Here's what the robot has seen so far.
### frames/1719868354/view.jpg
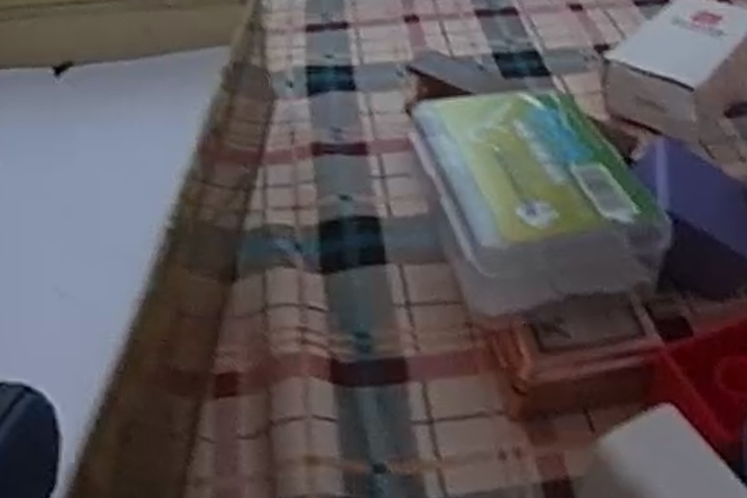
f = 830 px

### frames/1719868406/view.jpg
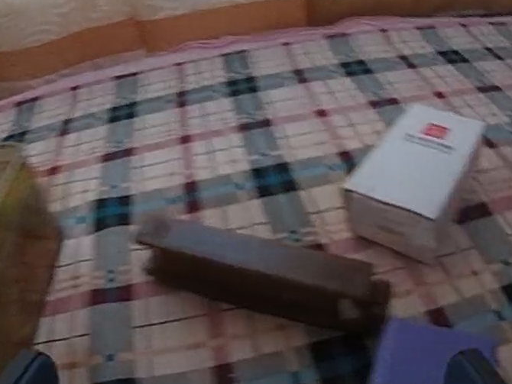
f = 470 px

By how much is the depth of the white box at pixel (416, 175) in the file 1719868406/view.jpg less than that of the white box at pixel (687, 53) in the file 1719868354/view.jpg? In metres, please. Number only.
0.123
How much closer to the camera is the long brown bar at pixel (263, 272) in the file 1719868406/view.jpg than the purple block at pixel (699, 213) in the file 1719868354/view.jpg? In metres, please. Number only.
0.067
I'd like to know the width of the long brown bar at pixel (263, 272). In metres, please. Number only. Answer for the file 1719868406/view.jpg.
0.029
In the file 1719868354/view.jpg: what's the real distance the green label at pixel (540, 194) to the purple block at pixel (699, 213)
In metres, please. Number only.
0.053
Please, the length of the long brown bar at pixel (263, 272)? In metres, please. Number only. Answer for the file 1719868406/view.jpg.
0.097
